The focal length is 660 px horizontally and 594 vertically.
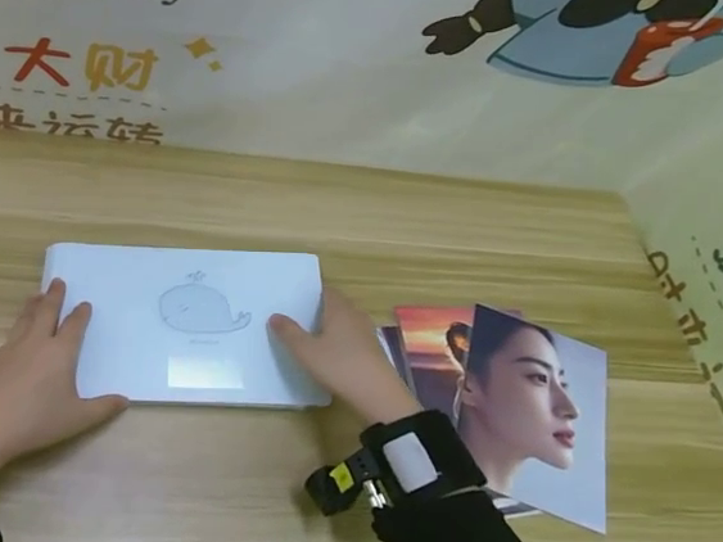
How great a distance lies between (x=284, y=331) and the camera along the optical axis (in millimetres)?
521

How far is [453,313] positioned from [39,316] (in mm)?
373

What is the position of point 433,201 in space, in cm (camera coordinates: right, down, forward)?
(7.3, -8.3, 73.3)

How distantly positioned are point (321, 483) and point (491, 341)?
0.801ft

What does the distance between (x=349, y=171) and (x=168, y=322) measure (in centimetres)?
28.6

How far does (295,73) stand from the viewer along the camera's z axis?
1.862ft

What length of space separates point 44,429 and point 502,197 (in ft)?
1.788

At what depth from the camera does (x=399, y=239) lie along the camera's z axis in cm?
68.8

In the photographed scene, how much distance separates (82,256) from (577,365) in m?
0.456

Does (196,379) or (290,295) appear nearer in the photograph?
(196,379)

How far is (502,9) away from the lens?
20.02 inches

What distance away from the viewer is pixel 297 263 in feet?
1.928

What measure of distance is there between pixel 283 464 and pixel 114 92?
1.241 feet

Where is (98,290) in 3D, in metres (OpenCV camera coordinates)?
(-0.213, 0.021, 0.518)

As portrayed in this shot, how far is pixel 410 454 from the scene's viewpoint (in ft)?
1.424

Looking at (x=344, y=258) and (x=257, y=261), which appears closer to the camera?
(x=257, y=261)

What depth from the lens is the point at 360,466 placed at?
451 millimetres

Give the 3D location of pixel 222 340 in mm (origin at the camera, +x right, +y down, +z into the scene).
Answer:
(-111, 63, 536)

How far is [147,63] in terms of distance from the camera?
0.530m

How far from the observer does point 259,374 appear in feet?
1.742

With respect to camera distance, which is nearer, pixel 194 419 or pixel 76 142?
pixel 194 419

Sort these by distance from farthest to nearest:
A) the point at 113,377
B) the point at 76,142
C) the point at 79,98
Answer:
the point at 76,142
the point at 79,98
the point at 113,377

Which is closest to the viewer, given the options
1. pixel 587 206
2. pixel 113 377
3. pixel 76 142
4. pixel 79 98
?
pixel 113 377
